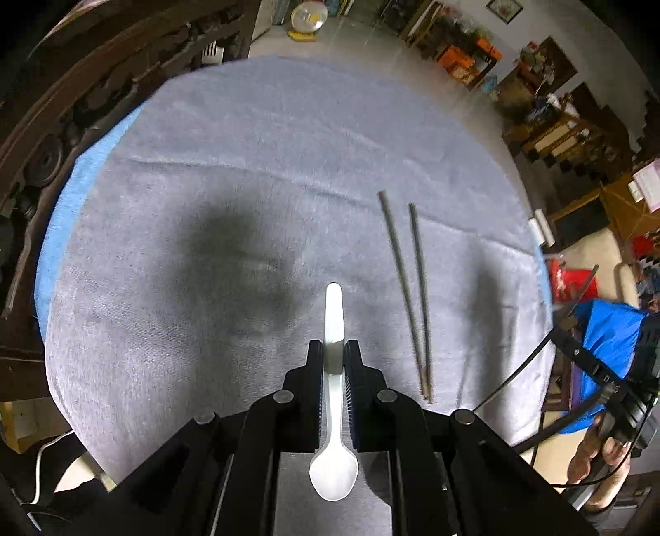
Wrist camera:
* **distance between point column 349, row 380 and point column 265, row 132 (cm):** 30.6
* **distance between point column 394, row 445 and point column 458, row 265 (cm):** 31.9
* **distance between point column 191, row 320 and point column 428, row 252 (cm):** 28.2
* **point column 349, row 380 distance from viewpoint (cm):** 9.4
* **point column 458, row 265 z-depth (cm):** 32.5
* **distance camera to point column 191, row 320 (cm):** 19.7
